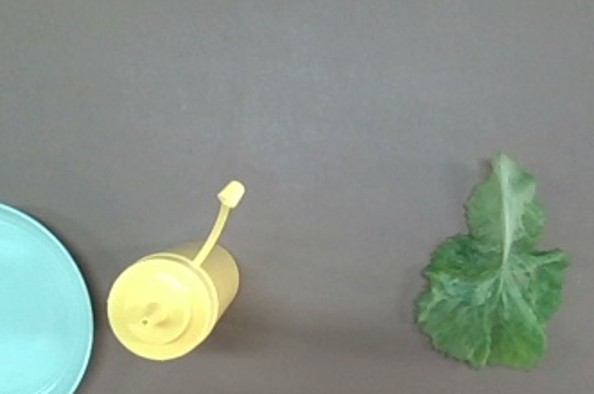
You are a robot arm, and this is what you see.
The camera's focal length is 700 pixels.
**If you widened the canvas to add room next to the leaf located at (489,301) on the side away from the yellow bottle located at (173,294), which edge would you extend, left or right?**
right

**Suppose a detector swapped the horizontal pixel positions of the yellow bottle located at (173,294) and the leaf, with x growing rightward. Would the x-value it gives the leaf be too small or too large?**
too small

